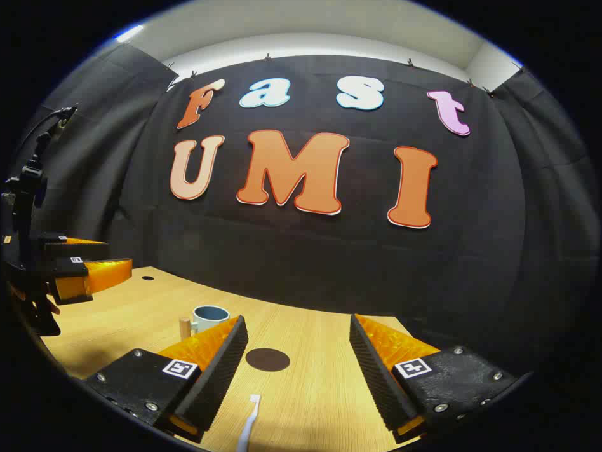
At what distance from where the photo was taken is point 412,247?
572mm

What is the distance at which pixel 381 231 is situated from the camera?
1.944 ft

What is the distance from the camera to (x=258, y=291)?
0.692m

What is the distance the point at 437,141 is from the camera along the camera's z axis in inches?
21.26

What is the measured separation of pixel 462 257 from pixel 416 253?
0.192 meters

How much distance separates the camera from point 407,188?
56.7 centimetres

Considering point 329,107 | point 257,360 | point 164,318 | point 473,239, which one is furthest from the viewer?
point 329,107

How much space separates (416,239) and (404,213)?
0.102 metres

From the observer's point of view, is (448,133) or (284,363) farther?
(448,133)

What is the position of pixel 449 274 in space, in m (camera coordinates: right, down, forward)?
(0.506, 0.180, 0.540)

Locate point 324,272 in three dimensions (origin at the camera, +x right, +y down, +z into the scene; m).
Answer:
(0.077, 0.169, 0.639)

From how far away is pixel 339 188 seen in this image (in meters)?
0.614

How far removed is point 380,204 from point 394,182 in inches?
3.61

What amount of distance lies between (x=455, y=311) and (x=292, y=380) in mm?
642

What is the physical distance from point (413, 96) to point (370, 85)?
17.7 cm

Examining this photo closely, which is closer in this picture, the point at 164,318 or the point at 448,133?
the point at 164,318

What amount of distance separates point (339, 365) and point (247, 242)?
522 mm

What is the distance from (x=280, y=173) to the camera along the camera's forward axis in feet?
2.132

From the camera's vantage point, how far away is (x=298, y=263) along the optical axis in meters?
0.656

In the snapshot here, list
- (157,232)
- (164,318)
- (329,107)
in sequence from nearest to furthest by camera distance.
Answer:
(164,318) < (329,107) < (157,232)

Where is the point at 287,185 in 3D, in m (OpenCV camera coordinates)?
(-0.044, -0.146, 0.647)

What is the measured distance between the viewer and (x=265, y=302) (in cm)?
67.2

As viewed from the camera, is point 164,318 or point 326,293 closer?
point 164,318
